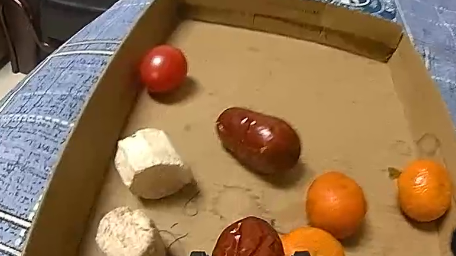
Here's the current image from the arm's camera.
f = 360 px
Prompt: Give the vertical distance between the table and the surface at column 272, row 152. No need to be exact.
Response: 2 cm

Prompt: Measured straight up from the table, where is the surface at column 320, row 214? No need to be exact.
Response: 2 cm

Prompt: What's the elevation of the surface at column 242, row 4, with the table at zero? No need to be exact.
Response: 2 cm

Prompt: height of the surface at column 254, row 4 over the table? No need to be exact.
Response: 2 cm

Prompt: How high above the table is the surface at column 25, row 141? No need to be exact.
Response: 0 cm

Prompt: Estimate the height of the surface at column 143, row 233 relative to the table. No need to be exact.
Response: 3 cm

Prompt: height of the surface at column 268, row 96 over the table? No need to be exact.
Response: 0 cm

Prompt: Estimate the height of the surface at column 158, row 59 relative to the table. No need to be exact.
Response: 2 cm

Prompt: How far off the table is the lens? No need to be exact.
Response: 15 cm

